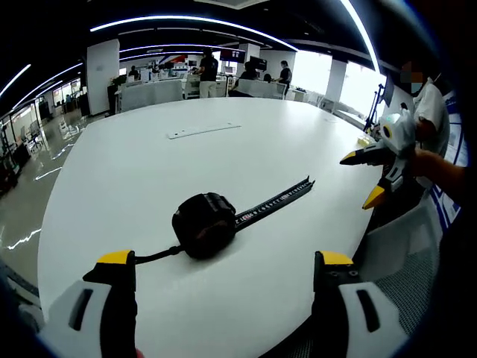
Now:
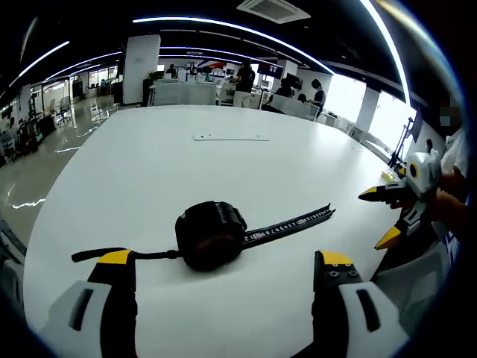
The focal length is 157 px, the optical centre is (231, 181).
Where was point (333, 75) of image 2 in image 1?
[297, 52]
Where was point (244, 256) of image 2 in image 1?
[238, 238]
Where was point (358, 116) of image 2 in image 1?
[327, 88]
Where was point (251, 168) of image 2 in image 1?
[228, 155]
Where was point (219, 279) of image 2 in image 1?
[221, 263]
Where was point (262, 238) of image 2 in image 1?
[251, 218]
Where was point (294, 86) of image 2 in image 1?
[259, 67]
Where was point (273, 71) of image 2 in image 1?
[236, 57]
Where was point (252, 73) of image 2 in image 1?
[214, 61]
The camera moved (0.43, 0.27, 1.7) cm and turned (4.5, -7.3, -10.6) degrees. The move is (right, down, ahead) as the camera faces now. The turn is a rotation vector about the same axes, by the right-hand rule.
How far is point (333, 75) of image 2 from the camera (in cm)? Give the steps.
Same point in image 1: (297, 52)
Lens distortion: too large to triangulate
Depth by eye: about 439.0 cm
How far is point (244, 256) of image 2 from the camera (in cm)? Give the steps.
Same point in image 1: (238, 238)
Lens distortion: too large to triangulate
Depth by eye: about 21.2 cm
